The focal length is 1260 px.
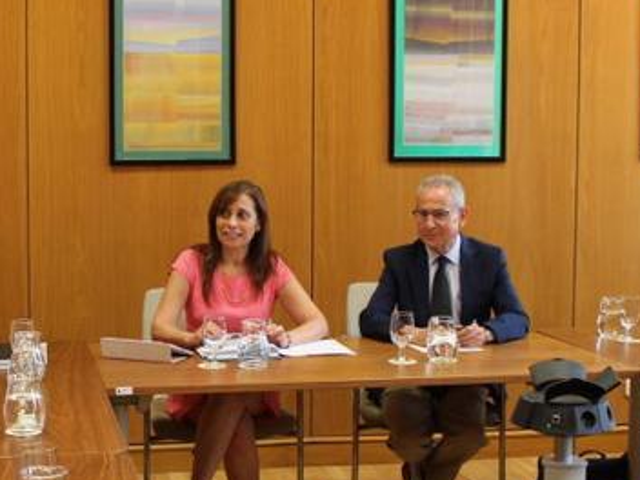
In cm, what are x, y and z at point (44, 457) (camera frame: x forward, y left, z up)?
(213, 47, -37)

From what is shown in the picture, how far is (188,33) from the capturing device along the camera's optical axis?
5.50 meters

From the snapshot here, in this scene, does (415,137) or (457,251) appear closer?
(457,251)

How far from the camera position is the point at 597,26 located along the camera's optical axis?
6020 mm

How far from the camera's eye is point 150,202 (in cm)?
553

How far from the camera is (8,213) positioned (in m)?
5.39

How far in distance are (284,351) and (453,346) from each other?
56cm

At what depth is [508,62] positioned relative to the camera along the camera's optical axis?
590 cm

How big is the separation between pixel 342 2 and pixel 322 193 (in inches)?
33.6

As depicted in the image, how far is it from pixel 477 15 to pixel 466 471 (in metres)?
2.07

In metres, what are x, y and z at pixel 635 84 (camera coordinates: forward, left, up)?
(6.10, -1.47, 0.73)

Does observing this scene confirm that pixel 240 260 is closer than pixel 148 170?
Yes

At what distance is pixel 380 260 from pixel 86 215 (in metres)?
1.36

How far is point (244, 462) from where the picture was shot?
449cm

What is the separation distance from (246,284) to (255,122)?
3.97ft

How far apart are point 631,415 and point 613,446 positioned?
1.32m

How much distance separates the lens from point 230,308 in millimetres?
4580

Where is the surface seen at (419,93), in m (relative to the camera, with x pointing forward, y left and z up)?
(5.79, -0.44, 0.66)

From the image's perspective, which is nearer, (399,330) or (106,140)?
(399,330)

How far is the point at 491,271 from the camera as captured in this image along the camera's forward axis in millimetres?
4747

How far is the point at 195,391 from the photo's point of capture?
12.2ft
